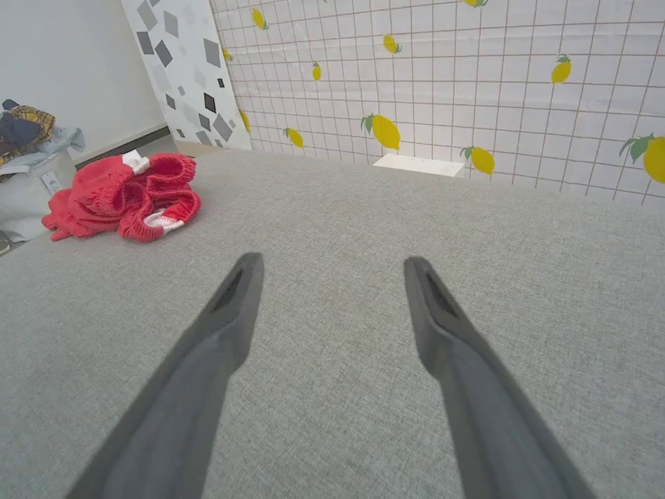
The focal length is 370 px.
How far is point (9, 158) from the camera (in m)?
1.171
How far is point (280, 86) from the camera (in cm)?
111.6
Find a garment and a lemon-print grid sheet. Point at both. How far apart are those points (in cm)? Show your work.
Garment: pixel (128, 197), depth ≈ 38.2 cm
Lemon-print grid sheet: pixel (574, 71), depth ≈ 66.1 cm
Difference in the image plane ≈ 71.7 cm
Depth difference = 66.1 - 38.2 = 27.9 cm
Distance = √(difference in the image plane² + depth difference²) = √(71.7² + 27.9²) = 76.9 cm
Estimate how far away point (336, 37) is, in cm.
91.5
